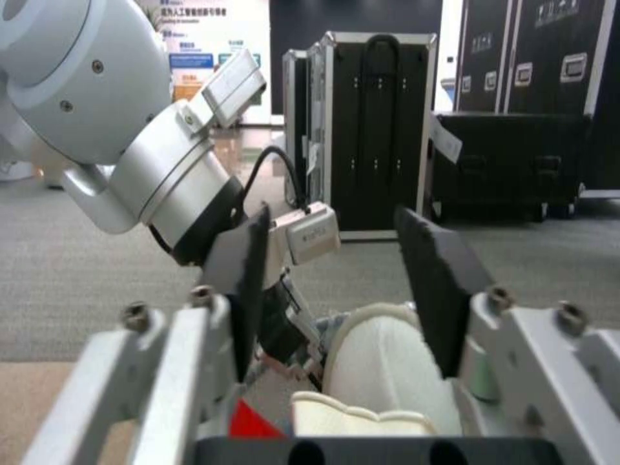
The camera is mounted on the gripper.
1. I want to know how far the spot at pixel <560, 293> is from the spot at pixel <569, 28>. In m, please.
1.26 meters
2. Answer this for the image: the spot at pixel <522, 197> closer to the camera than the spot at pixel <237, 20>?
yep
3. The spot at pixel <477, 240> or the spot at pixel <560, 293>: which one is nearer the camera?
the spot at pixel <560, 293>
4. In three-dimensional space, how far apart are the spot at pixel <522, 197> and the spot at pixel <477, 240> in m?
0.34 meters
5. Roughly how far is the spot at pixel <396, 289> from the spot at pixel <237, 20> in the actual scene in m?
5.22 meters
